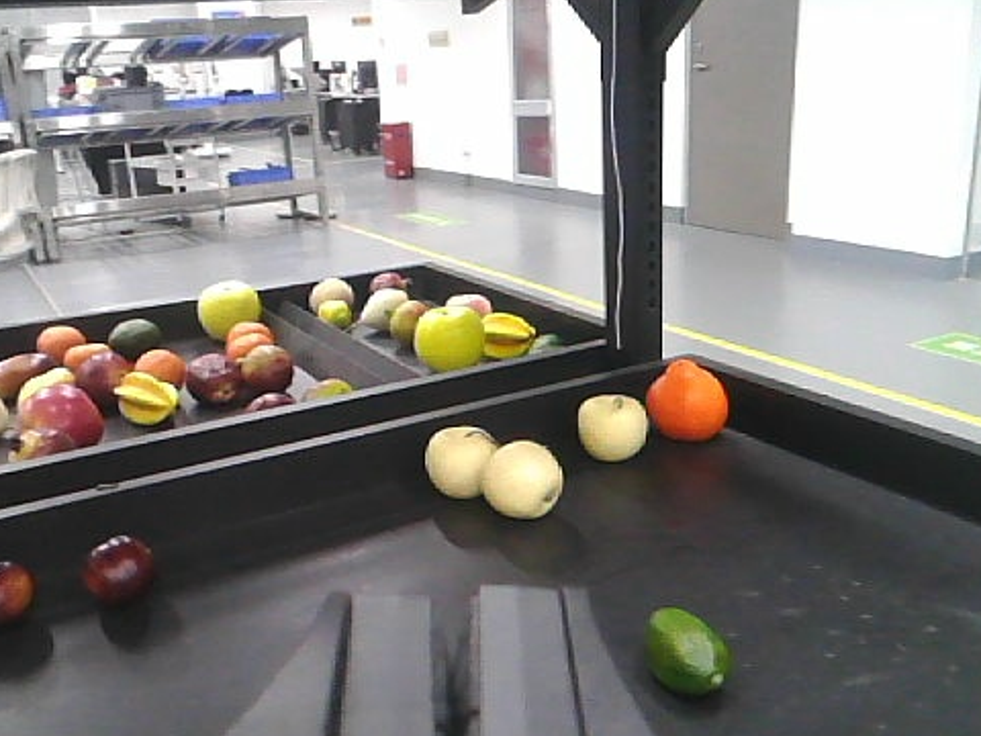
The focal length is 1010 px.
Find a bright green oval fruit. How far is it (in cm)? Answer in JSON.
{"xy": [691, 661], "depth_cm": 72.1}
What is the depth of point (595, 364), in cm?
137.2
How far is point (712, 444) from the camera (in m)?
1.209
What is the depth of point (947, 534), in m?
0.945
